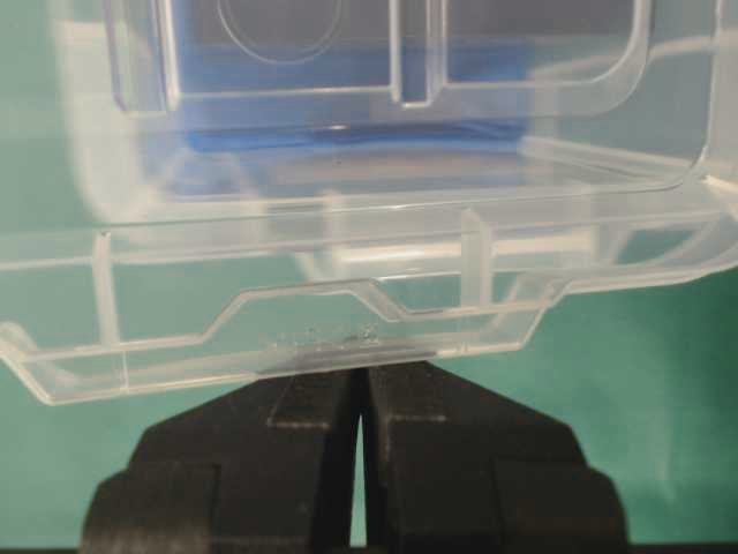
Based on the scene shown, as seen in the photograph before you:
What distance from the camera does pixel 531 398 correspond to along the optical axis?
0.357 metres

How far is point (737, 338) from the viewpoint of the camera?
1.220 feet

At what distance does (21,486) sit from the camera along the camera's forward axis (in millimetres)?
342

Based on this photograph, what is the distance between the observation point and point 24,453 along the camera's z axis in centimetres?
33.9

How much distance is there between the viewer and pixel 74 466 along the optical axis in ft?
1.127

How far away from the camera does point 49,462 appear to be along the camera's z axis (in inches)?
13.46

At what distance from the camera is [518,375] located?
35.6cm
